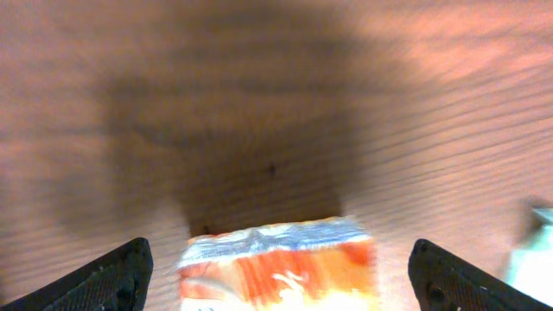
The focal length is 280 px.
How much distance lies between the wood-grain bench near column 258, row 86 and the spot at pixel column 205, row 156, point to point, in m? About 0.037 m.
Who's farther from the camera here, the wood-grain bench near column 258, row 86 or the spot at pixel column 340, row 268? The wood-grain bench near column 258, row 86.
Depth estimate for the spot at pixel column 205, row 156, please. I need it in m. About 0.119 m.
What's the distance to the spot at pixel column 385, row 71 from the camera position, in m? About 0.123 m.
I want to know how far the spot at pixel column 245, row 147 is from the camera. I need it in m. About 0.120 m.
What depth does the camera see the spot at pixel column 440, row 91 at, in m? About 0.127 m.
